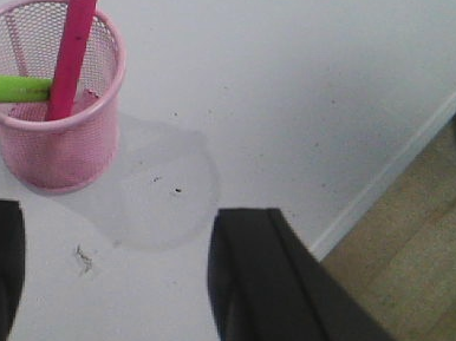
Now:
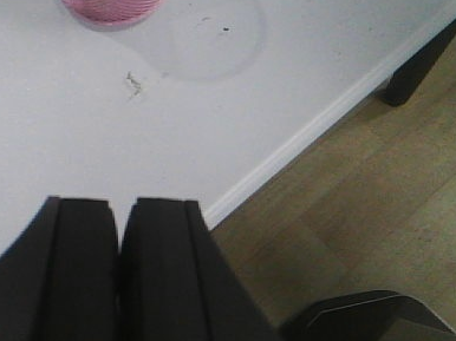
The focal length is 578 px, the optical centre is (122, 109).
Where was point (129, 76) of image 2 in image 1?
[78, 250]
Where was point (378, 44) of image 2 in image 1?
[332, 202]
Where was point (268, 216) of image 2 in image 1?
hidden
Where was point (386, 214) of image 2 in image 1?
[350, 279]
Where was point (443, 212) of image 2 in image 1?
[405, 275]
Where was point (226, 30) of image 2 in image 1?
[178, 190]
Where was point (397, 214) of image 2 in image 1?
[360, 279]
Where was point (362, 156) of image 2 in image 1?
hidden
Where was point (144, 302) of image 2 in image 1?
on the gripper
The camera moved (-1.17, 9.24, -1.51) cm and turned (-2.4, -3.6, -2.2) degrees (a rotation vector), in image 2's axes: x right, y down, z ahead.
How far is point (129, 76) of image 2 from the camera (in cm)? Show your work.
Same point in image 1: (78, 250)
Lens distortion: small
Corrected for the turn = (78, 250) rotated by (2.4, 3.6, 2.2) degrees = (110, 223)
Shift in y = 223 - 76 = 147 px
Pixels from centre = 223 - 109 = 114 px
Depth = (focal length × move down - pixels from centre × move ahead) / shift = (578 × 9.24 - 114 × (-1.51)) / 147 = (5340.72 - (-172.14)) / 147 = 5512.86 / 147 = 37.5 cm
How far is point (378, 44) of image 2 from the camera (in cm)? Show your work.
Same point in image 1: (332, 202)
Lens distortion: small
Corrected for the turn = (332, 202) rotated by (2.4, 3.6, 2.2) degrees = (369, 188)
Shift in y = 188 - 44 = 144 px
Pixels from centre = 188 - 109 = 79 px
Depth = (focal length × move down - pixels from centre × move ahead) / shift = (578 × 9.24 - 79 × (-1.51)) / 144 = (5340.72 - (-119.29)) / 144 = 5460.01 / 144 = 37.9 cm
